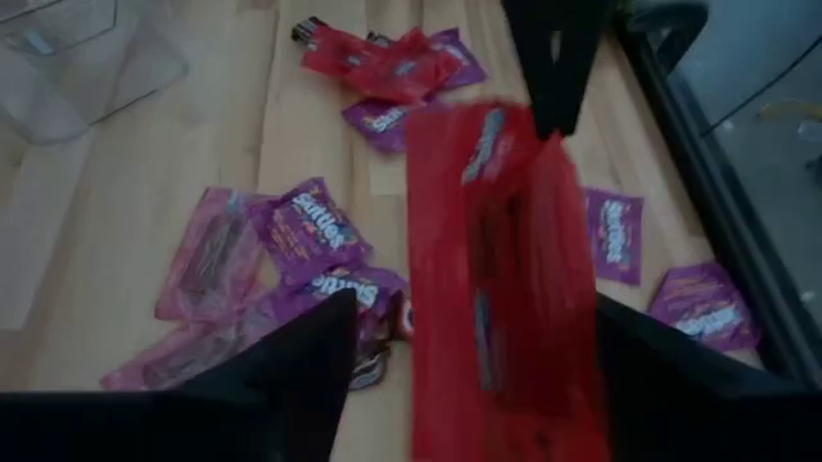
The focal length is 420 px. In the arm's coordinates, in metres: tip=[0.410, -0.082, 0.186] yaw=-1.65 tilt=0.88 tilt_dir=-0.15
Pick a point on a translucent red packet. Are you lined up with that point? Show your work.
Translucent red packet: pixel (509, 404)
Going straight down, the gripper lands at: (452, 310)
Offset right in the image ≈ 0.013 m
Offset up in the image ≈ -0.024 m
Image right, in the arm's axes = (cos(yaw), sin(yaw)) = (cos(-1.65), sin(-1.65)) = (-0.079, -0.997)
Image up, in the arm's axes = (-sin(yaw), cos(yaw)) = (0.997, -0.079)
Move = offset right * image right + offset up * image up = 0.013 * (-0.079, -0.997) + (-0.024) * (0.997, -0.079) = (-0.025, -0.011) m
Target = tip + move = (0.410, -0.082) + (-0.025, -0.011) = (0.385, -0.093) m
Length of the move = sqrt((-0.025)^2 + (-0.011)^2) = 0.027 m
Lined up (within 0.02 m)? 0.027 >= 0.02, so no
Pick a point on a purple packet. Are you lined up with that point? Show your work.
Purple packet: pixel (614, 209)
Going straight down, the gripper lands at: (452, 310)
Offset right in the image ≈ 0.180 m
Offset up in the image ≈ 0.161 m
Image right, in the arm's axes = (cos(yaw), sin(yaw)) = (cos(-1.65), sin(-1.65)) = (-0.079, -0.997)
Image up, in the arm's axes = (-sin(yaw), cos(yaw)) = (0.997, -0.079)
Move = offset right * image right + offset up * image up = 0.180 * (-0.079, -0.997) + 0.161 * (0.997, -0.079) = (0.146, -0.192) m
Target = tip + move = (0.410, -0.082) + (0.146, -0.192) = (0.556, -0.274) m
Length of the move = sqrt(0.146^2 + (-0.192)^2) = 0.241 m
Lined up (within 0.02 m)? 0.241 >= 0.02, so no
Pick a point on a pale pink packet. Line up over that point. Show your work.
Pale pink packet: pixel (212, 271)
Going straight down, the gripper lands at: (452, 310)
Offset right in the image ≈ -0.143 m
Offset up in the image ≈ 0.089 m
Image right, in the arm's axes = (cos(yaw), sin(yaw)) = (cos(-1.65), sin(-1.65)) = (-0.079, -0.997)
Image up, in the arm's axes = (-sin(yaw), cos(yaw)) = (0.997, -0.079)
Move = offset right * image right + offset up * image up = -0.143 * (-0.079, -0.997) + 0.089 * (0.997, -0.079) = (0.100, 0.136) m
Target = tip + move = (0.410, -0.082) + (0.100, 0.136) = (0.510, 0.054) m
Length of the move = sqrt(0.100^2 + 0.136^2) = 0.169 m
Lined up before the move (within 0.02 m)? 0.169 >= 0.02, so no
